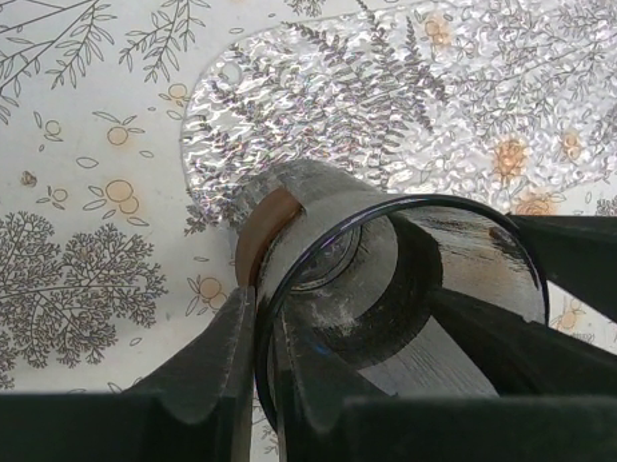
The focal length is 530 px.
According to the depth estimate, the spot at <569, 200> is 0.32 m from the camera.
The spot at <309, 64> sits 0.26 m from the camera.
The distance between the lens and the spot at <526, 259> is 0.14 m.
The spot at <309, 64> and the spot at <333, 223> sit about 0.15 m from each other.
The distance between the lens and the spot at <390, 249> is 0.20 m.
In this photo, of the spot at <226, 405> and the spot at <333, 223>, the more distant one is the spot at <333, 223>.
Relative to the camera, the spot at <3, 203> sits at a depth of 0.21 m.
